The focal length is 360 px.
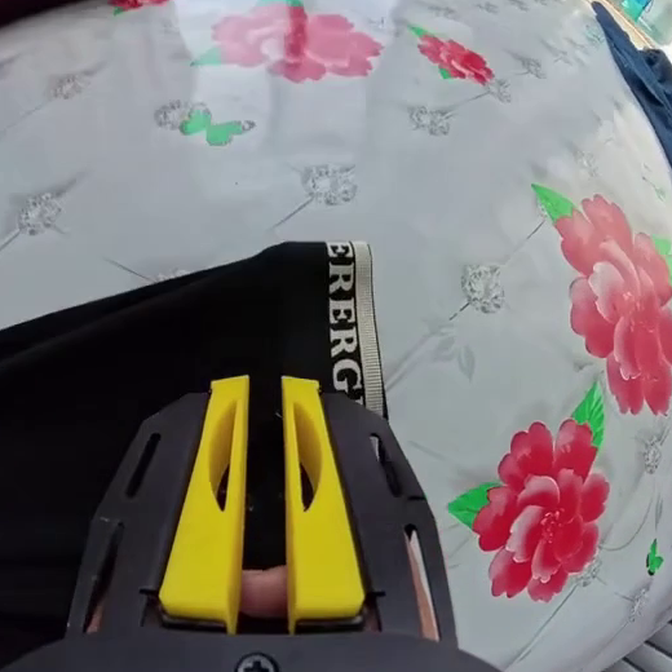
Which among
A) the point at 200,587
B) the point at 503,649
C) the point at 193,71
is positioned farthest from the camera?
the point at 193,71

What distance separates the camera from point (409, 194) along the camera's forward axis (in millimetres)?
261

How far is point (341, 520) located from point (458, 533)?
18.5cm

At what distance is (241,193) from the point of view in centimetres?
22.9

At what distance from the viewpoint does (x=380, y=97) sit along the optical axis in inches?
11.20

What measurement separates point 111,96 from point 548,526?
48.2 cm

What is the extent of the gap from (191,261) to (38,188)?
14.3 centimetres

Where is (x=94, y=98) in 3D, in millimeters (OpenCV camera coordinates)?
(-184, -212, 227)

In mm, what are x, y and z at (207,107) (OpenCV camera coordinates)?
(-88, -181, 244)

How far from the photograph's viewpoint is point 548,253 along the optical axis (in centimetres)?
28.4

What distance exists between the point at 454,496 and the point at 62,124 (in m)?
0.404

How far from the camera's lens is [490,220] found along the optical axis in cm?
27.5

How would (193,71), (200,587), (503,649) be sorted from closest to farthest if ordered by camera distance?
(200,587) → (503,649) → (193,71)

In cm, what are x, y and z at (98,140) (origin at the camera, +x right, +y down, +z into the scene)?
(-16.8, -15.9, 21.8)

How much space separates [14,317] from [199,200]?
5.75 inches

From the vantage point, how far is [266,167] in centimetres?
23.9

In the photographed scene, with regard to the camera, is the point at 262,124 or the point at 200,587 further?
the point at 262,124

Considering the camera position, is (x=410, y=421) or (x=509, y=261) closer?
(x=410, y=421)

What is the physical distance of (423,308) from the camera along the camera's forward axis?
0.786 ft

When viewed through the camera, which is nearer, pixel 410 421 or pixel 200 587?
pixel 200 587

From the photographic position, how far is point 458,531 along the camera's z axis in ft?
0.697

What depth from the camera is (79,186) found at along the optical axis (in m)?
0.205

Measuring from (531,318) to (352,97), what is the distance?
222mm
